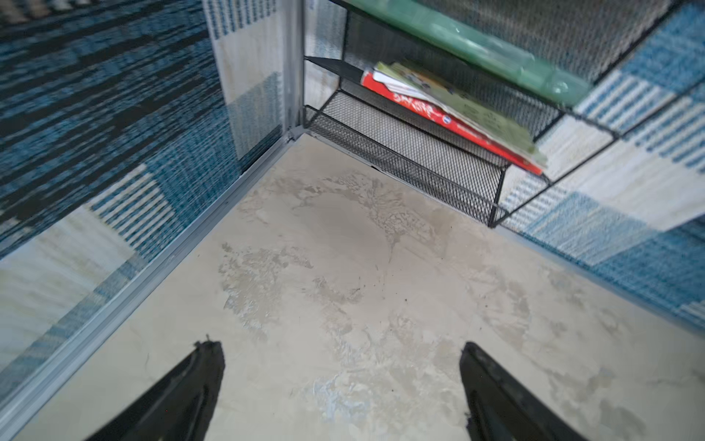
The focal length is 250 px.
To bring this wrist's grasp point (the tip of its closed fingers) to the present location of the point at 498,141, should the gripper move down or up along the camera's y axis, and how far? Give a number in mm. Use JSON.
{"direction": "up", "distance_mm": 112}

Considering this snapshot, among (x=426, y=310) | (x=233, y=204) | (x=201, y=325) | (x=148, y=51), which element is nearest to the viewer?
(x=148, y=51)

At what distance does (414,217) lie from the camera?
42.8cm

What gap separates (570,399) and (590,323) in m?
0.118

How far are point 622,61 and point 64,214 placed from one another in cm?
59.9

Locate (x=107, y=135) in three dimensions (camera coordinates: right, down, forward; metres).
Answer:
(-0.239, -0.075, 0.251)

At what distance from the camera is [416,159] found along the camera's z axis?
432mm

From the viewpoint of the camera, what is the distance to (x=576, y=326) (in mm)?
359

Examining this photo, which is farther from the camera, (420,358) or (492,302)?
(492,302)

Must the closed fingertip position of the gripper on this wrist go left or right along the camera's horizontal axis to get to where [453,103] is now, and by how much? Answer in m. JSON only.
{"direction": "right", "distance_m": 0.110}

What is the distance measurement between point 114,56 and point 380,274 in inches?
14.72

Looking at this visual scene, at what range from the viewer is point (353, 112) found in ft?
1.412

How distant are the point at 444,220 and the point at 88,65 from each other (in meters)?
0.477

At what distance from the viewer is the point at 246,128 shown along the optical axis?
17.36 inches

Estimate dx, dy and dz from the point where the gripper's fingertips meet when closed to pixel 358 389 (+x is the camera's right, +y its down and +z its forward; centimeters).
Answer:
(1.9, 13.9, 19.0)

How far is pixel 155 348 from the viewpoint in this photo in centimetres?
28.2

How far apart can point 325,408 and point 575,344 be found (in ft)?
1.161

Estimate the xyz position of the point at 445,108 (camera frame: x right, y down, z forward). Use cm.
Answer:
(9.6, -9.2, 22.8)

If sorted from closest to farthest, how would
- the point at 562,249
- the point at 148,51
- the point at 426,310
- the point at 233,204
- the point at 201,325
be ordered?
the point at 148,51, the point at 201,325, the point at 426,310, the point at 233,204, the point at 562,249

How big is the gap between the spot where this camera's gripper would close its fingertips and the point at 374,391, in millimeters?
241

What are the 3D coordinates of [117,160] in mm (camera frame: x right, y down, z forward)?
(-245, -55, 269)

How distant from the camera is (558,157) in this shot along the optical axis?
1.170 ft

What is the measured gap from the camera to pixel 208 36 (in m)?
0.305

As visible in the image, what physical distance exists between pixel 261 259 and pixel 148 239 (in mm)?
160

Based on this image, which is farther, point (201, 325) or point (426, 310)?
point (426, 310)

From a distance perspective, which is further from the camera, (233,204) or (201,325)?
(233,204)

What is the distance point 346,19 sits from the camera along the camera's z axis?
0.347 metres
